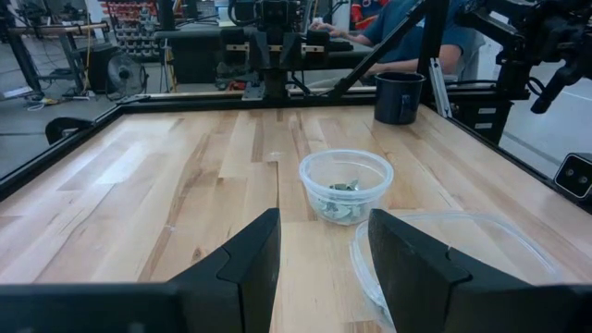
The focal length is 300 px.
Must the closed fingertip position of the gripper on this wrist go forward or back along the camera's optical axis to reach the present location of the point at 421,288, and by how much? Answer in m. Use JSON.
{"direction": "back", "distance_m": 0.040}

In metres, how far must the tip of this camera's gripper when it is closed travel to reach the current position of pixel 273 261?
0.029

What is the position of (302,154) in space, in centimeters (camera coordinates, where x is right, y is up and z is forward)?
(0.7, 2.5, 49.8)

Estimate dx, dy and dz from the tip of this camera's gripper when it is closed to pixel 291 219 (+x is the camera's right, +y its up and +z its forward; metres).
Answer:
(-0.018, -0.039, 0.241)

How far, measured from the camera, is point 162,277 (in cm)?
27.6

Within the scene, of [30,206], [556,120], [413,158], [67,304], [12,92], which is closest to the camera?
[67,304]

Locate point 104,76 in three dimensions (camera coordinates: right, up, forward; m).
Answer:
(-2.111, 1.016, 3.218)

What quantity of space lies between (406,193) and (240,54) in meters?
0.383

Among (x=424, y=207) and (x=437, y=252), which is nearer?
(x=437, y=252)

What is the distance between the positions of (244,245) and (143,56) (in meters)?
4.095

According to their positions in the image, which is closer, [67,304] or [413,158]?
[67,304]

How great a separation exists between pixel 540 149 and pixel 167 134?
2.539 meters

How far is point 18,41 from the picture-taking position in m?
3.205

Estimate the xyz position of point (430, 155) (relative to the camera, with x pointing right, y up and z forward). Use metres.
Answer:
(0.219, 0.023, 0.496)

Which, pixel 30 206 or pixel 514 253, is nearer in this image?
pixel 514 253

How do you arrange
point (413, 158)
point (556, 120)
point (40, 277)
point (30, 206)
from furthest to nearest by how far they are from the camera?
point (556, 120) → point (413, 158) → point (30, 206) → point (40, 277)

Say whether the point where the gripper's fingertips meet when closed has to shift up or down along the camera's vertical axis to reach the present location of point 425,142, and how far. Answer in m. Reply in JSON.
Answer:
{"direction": "up", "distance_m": 0.068}

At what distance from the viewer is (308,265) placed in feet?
0.958

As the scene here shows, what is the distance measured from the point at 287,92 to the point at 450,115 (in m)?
0.375

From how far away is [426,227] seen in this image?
0.311 m

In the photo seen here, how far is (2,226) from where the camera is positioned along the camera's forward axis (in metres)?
0.333

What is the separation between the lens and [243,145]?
528 millimetres

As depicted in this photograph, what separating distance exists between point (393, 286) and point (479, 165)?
461mm

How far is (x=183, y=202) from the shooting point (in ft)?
1.245

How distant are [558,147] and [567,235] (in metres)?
2.233

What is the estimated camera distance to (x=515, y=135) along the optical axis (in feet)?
7.728

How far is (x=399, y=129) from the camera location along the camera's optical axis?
0.597 metres
